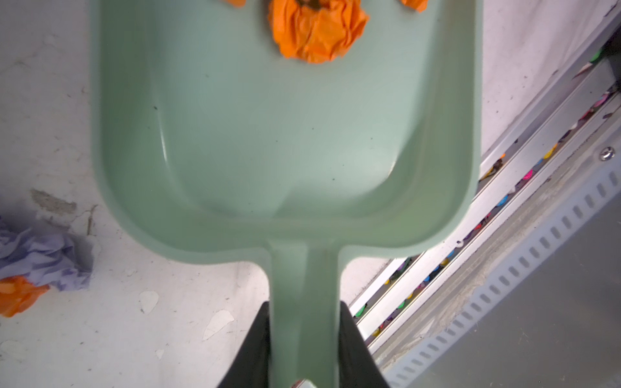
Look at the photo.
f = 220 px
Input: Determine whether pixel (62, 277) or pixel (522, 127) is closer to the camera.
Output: pixel (62, 277)
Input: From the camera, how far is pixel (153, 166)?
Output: 9.1 centimeters
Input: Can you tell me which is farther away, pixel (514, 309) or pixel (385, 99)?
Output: pixel (514, 309)
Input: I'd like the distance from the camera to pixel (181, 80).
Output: 9.4 centimeters
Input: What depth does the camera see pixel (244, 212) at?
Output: 10.5 centimeters
